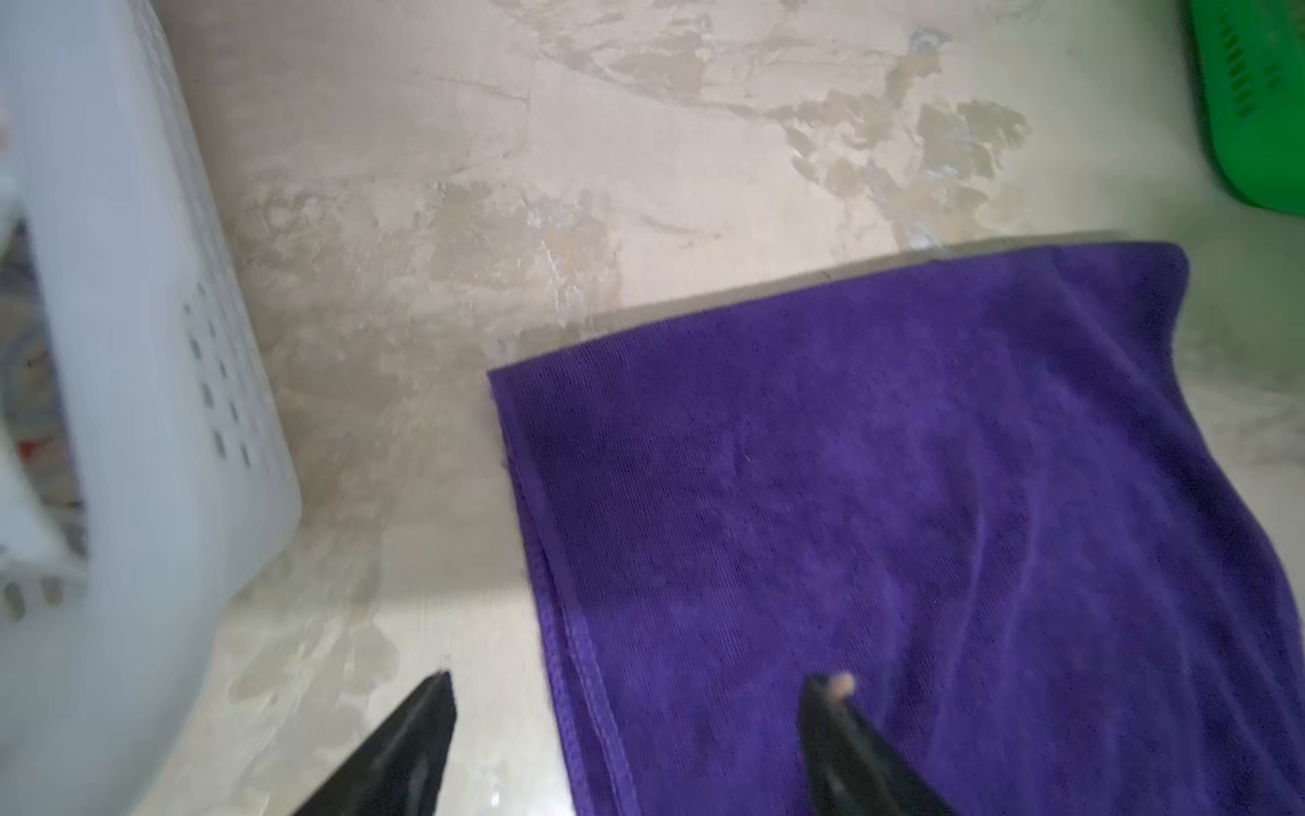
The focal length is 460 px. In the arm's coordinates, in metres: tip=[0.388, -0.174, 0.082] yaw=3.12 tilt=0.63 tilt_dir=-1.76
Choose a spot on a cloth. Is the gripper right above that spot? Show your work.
Cloth: at (918, 529)
Going straight down, the gripper lands at: (599, 583)
Gap right in the picture ≈ 0.122 m
Gap up in the picture ≈ 0.015 m
Picture right, in the arm's axes = (cos(yaw), sin(yaw)) = (cos(3.12), sin(3.12)) = (-1.000, 0.022)
Picture up, in the arm's axes = (-sin(yaw), cos(yaw)) = (-0.022, -1.000)
Move = gap right × picture right + gap up × picture up = 0.122 × (-1.000, 0.022) + 0.015 × (-0.022, -1.000) = (-0.122, -0.012) m
Target = tip + move = (0.388, -0.174) + (-0.122, -0.012) = (0.266, -0.186) m
Length of the move = √((-0.122)² + (-0.012)²) = 0.123 m
Lined up (within 0.02 m)? 0.123 ≥ 0.02, so no
